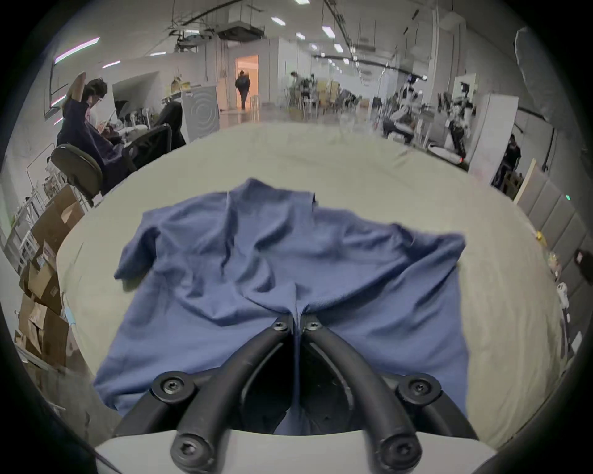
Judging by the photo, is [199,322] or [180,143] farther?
[180,143]

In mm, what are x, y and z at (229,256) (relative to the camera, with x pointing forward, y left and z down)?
(188, 76, 21)

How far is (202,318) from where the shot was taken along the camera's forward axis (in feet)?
0.466

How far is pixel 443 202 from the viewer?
0.317 metres

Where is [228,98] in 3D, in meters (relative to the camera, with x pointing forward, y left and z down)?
(5.077, 2.628, -5.402)

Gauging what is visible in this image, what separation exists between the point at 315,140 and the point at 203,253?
0.525m

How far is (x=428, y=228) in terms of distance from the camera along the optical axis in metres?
0.244

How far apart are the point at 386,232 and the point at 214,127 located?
262.4 centimetres

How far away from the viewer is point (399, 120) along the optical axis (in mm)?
2776

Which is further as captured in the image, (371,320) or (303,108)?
(303,108)

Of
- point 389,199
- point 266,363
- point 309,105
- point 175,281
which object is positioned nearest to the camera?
point 266,363

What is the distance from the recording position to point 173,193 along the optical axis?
29.3 cm

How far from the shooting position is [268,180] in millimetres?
319

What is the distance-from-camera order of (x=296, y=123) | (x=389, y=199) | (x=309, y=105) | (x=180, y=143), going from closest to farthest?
(x=389, y=199) < (x=296, y=123) < (x=180, y=143) < (x=309, y=105)

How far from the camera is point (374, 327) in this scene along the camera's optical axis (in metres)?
0.135

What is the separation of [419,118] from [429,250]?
4.467 metres

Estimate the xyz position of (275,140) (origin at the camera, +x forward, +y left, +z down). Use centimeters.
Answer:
(51.3, 7.0, -31.5)

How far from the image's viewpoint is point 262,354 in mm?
66

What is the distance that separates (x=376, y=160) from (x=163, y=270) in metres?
0.533

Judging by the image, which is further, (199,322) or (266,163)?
(266,163)

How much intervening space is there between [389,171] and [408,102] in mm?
3782

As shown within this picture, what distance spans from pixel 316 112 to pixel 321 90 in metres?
1.389

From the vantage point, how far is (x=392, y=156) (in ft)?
1.636
